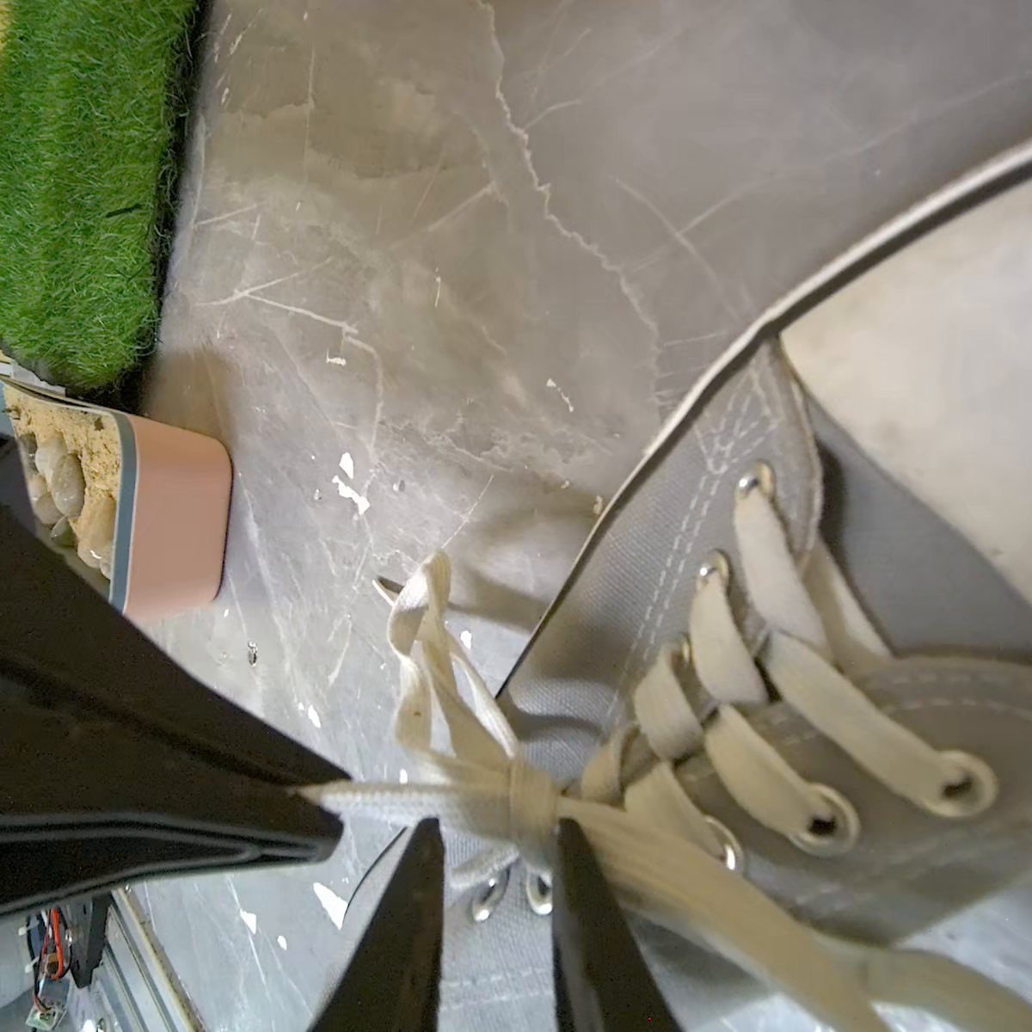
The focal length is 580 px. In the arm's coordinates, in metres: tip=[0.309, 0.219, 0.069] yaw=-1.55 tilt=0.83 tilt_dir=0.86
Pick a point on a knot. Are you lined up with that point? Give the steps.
Knot: pixel (533, 793)
Where the gripper would land if lowered straight down: (515, 833)
Error right in the image ≈ 0.002 m
Error up in the image ≈ 0.006 m
Image right, in the arm's axes = (cos(yaw), sin(yaw)) = (cos(-1.55), sin(-1.55)) = (0.021, -1.000)
Image up, in the arm's axes = (-sin(yaw), cos(yaw)) = (1.000, 0.021)
Move = error right · image right + error up · image up = 0.002 · (0.021, -1.000) + 0.006 · (1.000, 0.021) = (0.006, -0.002) m
Goal = tip + move = (0.309, 0.219) + (0.006, -0.002) = (0.315, 0.217) m
Length of the move = √(0.006² + (-0.002)²) = 0.006 m
Lined up (within 0.02 m)? 0.006 < 0.02, so yes
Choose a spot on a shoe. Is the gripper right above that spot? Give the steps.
Shoe: pixel (906, 668)
Where the gripper would land if lowered straight down: (515, 833)
Error right in the image ≈ 0.055 m
Error up in the image ≈ 0.032 m
Image right, in the arm's axes = (cos(yaw), sin(yaw)) = (cos(-1.55), sin(-1.55)) = (0.021, -1.000)
Image up, in the arm's axes = (-sin(yaw), cos(yaw)) = (1.000, 0.021)
Move = error right · image right + error up · image up = 0.055 · (0.021, -1.000) + 0.032 · (1.000, 0.021) = (0.033, -0.054) m
Goal = tip + move = (0.309, 0.219) + (0.033, -0.054) = (0.342, 0.165) m
Length of the move = √(0.033² + (-0.054)²) = 0.063 m
Lined up (within 0.02 m)? 0.063 ≥ 0.02, so no
